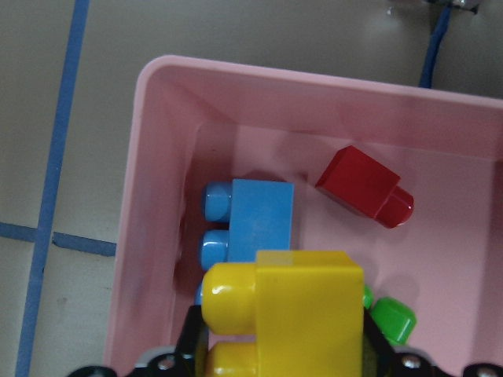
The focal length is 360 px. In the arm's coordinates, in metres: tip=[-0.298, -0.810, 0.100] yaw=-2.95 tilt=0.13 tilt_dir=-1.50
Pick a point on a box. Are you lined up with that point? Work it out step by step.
Box: pixel (214, 121)
Spot straight below the gripper: (281, 320)
Error right in the image ≈ -0.038 m
Error up in the image ≈ 0.108 m
Image right, in the arm's axes = (cos(yaw), sin(yaw)) = (cos(-2.95), sin(-2.95)) = (-0.982, -0.190)
Image up, in the arm's axes = (-sin(yaw), cos(yaw)) = (0.190, -0.982)
Move = error right × image right + error up × image up = -0.038 × (-0.982, -0.190) + 0.108 × (0.190, -0.982) = (0.058, -0.099) m
Goal = tip + move = (-0.298, -0.810) + (0.058, -0.099) = (-0.240, -0.909) m
Distance to move = √(0.058² + (-0.099)²) = 0.115 m
Lined up (within 0.02 m)? 0.115 ≥ 0.02, so no
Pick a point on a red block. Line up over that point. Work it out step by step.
Red block: pixel (355, 180)
Spot straight below the gripper: (281, 320)
Error right in the image ≈ 0.052 m
Error up in the image ≈ 0.064 m
Image right, in the arm's axes = (cos(yaw), sin(yaw)) = (cos(-2.95), sin(-2.95)) = (-0.982, -0.190)
Image up, in the arm's axes = (-sin(yaw), cos(yaw)) = (0.190, -0.982)
Move = error right × image right + error up × image up = 0.052 × (-0.982, -0.190) + 0.064 × (0.190, -0.982) = (-0.039, -0.073) m
Goal = tip + move = (-0.298, -0.810) + (-0.039, -0.073) = (-0.337, -0.883) m
Distance to move = √((-0.039)² + (-0.073)²) = 0.083 m
Lined up to begin with (within 0.02 m)? 0.083 ≥ 0.02, so no
